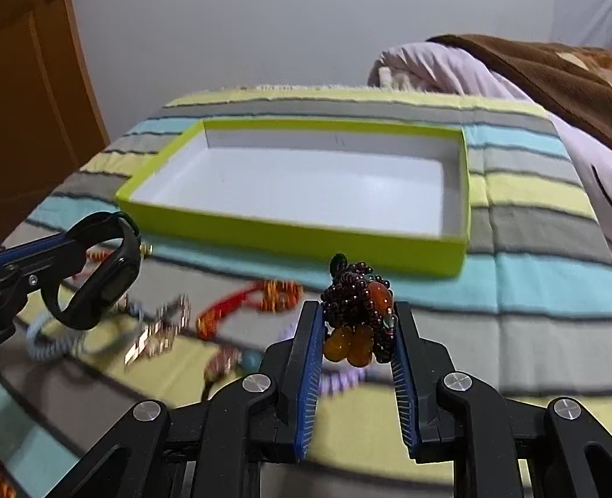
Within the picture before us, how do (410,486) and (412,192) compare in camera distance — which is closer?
(410,486)

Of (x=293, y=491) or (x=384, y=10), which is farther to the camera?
(x=384, y=10)

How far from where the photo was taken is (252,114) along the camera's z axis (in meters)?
0.45

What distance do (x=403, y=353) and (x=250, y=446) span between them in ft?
0.15

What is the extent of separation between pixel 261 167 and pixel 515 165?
0.24 metres

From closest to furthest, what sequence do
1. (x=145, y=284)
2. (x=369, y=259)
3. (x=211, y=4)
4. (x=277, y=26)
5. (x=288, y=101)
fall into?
(x=369, y=259), (x=145, y=284), (x=288, y=101), (x=211, y=4), (x=277, y=26)

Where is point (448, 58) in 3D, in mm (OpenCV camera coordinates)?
(263, -361, 581)

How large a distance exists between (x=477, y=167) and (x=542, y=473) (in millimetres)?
297

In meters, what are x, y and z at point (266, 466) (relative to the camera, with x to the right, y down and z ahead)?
(-0.022, 0.103, 0.150)

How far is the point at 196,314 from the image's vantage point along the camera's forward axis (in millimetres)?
225

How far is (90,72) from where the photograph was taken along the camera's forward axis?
1150 mm

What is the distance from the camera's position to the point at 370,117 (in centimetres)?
40.0

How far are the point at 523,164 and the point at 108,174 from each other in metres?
0.46

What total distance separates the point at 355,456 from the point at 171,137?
1.400 feet

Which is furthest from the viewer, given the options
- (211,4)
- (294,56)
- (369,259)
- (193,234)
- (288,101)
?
(294,56)

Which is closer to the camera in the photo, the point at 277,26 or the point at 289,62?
the point at 277,26

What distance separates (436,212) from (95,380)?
0.877 feet

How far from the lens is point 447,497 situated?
0.410 ft

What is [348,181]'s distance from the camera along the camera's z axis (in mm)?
307

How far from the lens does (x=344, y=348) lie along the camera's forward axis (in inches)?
4.73

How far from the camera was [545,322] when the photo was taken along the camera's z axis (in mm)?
176

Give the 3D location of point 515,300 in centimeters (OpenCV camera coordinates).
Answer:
(12.6, 3.4, 19.2)

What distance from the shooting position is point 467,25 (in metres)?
1.24
